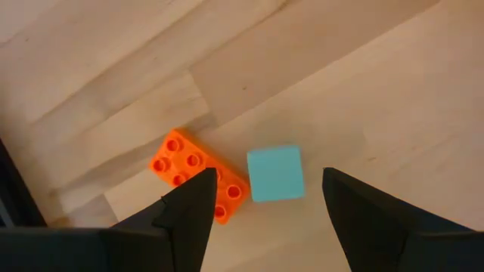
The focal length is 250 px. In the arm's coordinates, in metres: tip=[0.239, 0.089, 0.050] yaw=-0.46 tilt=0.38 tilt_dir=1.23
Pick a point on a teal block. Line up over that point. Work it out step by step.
Teal block: at (276, 173)
Going straight down, the gripper lands at: (264, 172)
Gap right in the image: about 0.007 m
Gap up in the image: about 0.000 m
Image right, in the arm's axes = (cos(yaw), sin(yaw)) = (cos(-0.46), sin(-0.46)) = (0.896, -0.444)
Image up, in the arm's axes = (-sin(yaw), cos(yaw)) = (0.444, 0.896)
Move = gap right * image right + gap up * image up = 0.007 * (0.896, -0.444) + 0.000 * (0.444, 0.896) = (0.006, -0.003) m
Target = tip + move = (0.239, 0.089) + (0.006, -0.003) = (0.245, 0.086) m
Length of the move = sqrt(0.006^2 + (-0.003)^2) = 0.007 m
Lined up to begin with (within 0.02 m)? 0.007 < 0.02, so yes
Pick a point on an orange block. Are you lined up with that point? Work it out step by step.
Orange block: at (184, 163)
Going straight down, the gripper lands at: (264, 172)
Gap right in the image: about -0.051 m
Gap up in the image: about 0.005 m
Image right, in the arm's axes = (cos(yaw), sin(yaw)) = (cos(-0.46), sin(-0.46)) = (0.896, -0.444)
Image up, in the arm's axes = (-sin(yaw), cos(yaw)) = (0.444, 0.896)
Move = gap right * image right + gap up * image up = -0.051 * (0.896, -0.444) + 0.005 * (0.444, 0.896) = (-0.043, 0.027) m
Target = tip + move = (0.239, 0.089) + (-0.043, 0.027) = (0.196, 0.116) m
Length of the move = sqrt((-0.043)^2 + 0.027^2) = 0.051 m
Lined up (within 0.02 m)? 0.051 >= 0.02, so no
